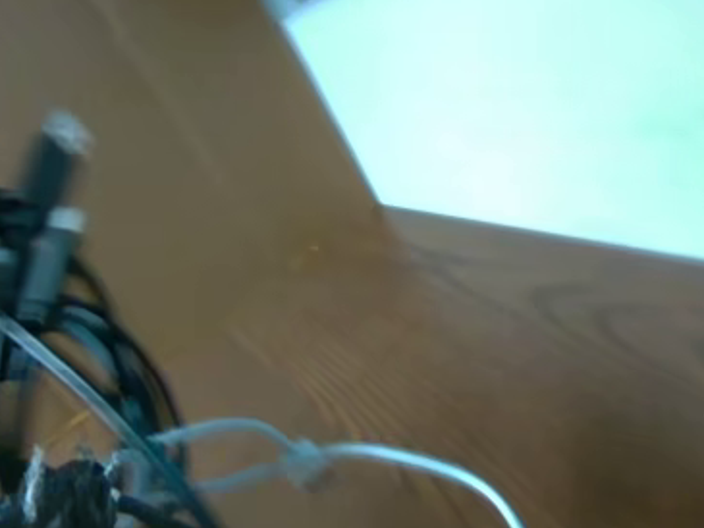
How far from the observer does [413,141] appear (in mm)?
913

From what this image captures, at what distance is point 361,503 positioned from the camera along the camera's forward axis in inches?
21.37

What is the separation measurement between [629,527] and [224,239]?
78.4 cm

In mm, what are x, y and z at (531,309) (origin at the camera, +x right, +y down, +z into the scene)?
(192, 48, 654)

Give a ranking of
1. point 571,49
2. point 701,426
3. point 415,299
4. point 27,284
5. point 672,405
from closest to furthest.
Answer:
point 27,284 → point 701,426 → point 672,405 → point 571,49 → point 415,299

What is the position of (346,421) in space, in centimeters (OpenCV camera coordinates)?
(-0.5, 16.5, 65.4)

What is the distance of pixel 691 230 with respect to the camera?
0.569 m

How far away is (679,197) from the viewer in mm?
559

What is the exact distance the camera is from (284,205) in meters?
1.076

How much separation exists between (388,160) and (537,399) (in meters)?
0.567

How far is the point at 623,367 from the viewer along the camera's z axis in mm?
519

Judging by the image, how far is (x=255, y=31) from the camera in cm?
101.2

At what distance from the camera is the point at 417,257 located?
0.891 meters

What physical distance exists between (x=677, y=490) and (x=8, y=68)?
3.057ft

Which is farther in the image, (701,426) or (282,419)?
(282,419)

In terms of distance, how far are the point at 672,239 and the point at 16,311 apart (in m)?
0.585

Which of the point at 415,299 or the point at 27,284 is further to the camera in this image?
the point at 415,299
